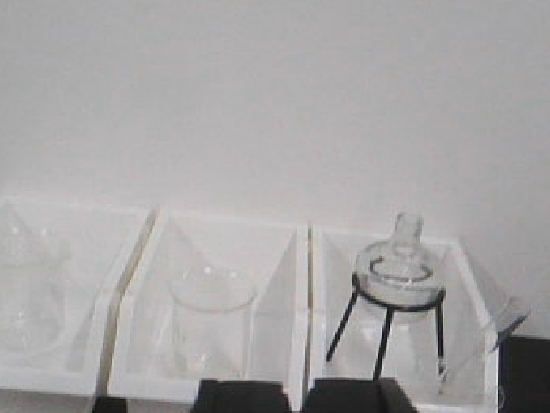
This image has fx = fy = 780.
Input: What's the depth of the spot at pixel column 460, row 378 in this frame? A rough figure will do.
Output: 67 centimeters.
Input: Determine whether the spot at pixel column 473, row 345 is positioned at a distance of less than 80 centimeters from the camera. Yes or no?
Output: Yes.
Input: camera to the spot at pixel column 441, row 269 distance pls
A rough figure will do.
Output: 66 centimeters.
